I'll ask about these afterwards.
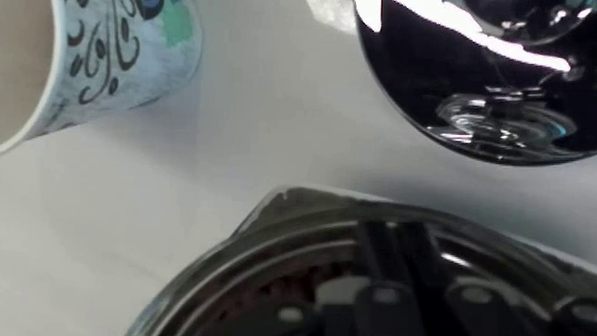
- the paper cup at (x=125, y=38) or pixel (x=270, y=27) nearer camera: the paper cup at (x=125, y=38)
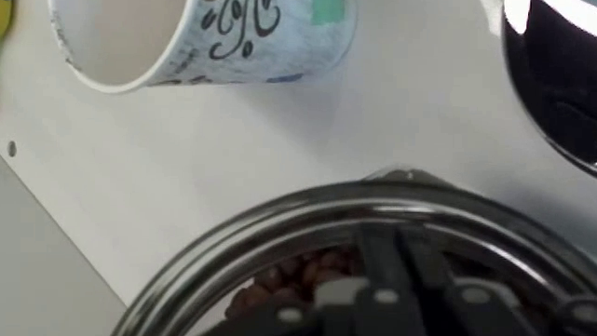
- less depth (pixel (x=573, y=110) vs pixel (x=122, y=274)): pixel (x=573, y=110)
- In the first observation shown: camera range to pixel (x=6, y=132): 24 cm
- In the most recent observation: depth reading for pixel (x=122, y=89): 25 cm
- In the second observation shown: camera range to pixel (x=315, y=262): 18 cm
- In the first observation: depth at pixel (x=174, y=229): 34 cm
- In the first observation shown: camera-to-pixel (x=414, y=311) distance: 12 cm
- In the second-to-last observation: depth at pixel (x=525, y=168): 28 cm
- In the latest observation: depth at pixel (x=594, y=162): 25 cm
